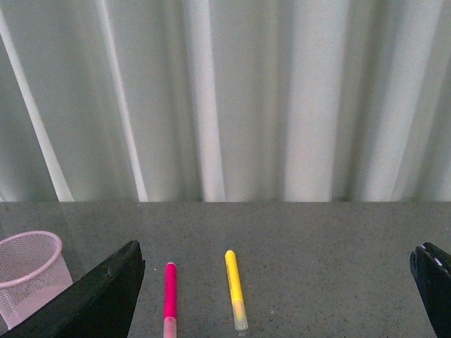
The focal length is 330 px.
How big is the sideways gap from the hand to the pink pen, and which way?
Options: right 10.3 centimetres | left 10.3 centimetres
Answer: left 10.3 centimetres
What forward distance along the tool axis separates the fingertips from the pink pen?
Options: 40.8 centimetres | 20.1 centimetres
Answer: 20.1 centimetres
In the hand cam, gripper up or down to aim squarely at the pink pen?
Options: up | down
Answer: down
